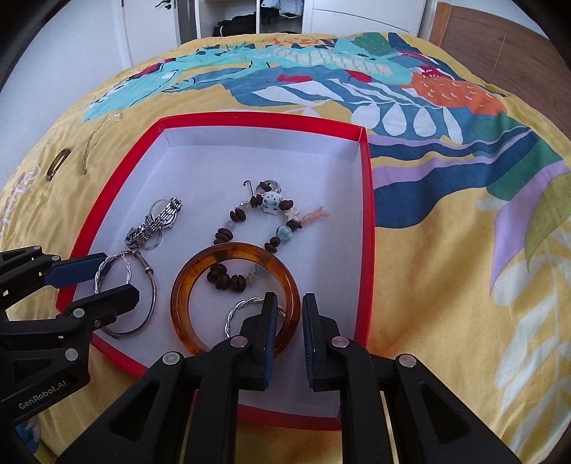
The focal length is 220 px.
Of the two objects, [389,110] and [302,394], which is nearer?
[302,394]

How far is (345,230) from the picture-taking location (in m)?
0.150

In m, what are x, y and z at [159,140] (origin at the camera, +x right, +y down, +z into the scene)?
(-0.136, -0.107, 0.182)

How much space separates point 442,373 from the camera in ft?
0.300

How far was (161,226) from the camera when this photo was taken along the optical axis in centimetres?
14.8

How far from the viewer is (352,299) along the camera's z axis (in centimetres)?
11.7

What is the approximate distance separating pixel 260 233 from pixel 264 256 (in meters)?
0.026

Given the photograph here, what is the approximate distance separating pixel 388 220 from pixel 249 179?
0.380 feet

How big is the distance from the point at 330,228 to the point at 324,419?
4.66 inches

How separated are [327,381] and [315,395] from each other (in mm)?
53

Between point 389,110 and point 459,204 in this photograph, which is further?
point 389,110

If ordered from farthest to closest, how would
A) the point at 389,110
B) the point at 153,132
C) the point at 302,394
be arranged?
1. the point at 389,110
2. the point at 153,132
3. the point at 302,394

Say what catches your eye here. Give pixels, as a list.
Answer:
- amber bangle (186, 285)

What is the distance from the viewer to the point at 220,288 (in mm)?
129

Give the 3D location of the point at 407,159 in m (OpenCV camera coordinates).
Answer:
(0.122, -0.088, 0.196)

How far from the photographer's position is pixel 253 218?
0.513ft

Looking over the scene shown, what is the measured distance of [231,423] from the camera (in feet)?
0.144

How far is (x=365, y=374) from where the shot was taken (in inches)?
2.34
